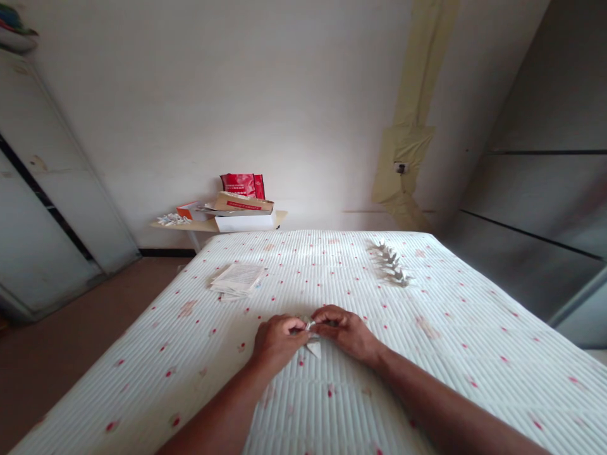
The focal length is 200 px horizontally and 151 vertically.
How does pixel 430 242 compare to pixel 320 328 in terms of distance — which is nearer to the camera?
pixel 320 328

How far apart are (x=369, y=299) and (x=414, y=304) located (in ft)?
0.296

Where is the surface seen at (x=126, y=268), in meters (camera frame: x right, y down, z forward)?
(-1.542, 0.472, 1.639)

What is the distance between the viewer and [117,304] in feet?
5.091

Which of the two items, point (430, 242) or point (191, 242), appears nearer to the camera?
point (430, 242)

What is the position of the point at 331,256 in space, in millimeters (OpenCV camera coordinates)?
(86, 120, 645)

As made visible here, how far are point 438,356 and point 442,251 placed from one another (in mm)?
434

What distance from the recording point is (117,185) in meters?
1.409

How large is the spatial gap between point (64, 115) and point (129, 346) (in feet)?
5.931

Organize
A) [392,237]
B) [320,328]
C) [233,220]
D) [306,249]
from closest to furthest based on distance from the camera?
[320,328] < [306,249] < [392,237] < [233,220]

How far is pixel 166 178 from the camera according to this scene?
1.369 metres

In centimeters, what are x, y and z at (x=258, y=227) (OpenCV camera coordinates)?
(-23.4, -0.5, 101.2)

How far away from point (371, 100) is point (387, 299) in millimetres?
1250

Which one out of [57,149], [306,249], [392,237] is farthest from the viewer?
[57,149]

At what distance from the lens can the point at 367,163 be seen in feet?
4.104

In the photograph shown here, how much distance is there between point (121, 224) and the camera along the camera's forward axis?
1.550m

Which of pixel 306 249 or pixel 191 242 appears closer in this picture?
pixel 306 249

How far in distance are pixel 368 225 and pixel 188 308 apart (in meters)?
1.294

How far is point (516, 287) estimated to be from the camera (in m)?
0.917

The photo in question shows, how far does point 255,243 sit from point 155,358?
46.0cm

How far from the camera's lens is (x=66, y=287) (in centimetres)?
117.7

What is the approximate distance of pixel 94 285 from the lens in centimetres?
137.6

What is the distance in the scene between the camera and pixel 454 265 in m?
0.595
